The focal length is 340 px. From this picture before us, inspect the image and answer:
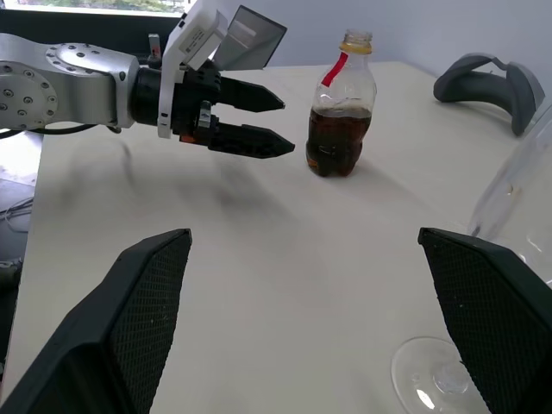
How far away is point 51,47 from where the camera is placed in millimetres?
278

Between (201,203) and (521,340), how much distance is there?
0.305 m

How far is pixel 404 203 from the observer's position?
383 mm

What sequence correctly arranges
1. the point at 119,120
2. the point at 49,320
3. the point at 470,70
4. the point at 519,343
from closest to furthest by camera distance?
1. the point at 519,343
2. the point at 49,320
3. the point at 119,120
4. the point at 470,70

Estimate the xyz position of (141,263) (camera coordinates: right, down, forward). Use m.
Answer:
(-0.028, 0.012, 0.072)

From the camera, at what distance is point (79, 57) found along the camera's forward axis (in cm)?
27.8

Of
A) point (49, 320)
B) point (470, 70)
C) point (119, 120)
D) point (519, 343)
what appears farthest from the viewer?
point (470, 70)

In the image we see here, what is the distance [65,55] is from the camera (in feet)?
0.895

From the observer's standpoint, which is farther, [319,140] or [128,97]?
[319,140]

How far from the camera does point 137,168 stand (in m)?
0.380

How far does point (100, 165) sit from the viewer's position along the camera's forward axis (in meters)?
0.377

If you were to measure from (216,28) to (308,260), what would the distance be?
19.9cm

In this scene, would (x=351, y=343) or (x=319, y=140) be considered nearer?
(x=351, y=343)

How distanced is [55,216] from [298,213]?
0.751ft

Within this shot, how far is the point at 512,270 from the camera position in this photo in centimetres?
6.9

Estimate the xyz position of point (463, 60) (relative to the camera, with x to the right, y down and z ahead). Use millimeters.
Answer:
(350, -267, 611)

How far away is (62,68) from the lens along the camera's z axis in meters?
0.264

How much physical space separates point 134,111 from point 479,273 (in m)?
0.293

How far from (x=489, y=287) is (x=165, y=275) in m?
0.073

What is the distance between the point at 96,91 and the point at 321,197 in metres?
0.238

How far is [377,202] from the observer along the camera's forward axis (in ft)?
1.242

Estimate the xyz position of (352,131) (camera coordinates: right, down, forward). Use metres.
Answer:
(0.087, -0.082, 0.366)

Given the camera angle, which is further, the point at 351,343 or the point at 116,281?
the point at 351,343
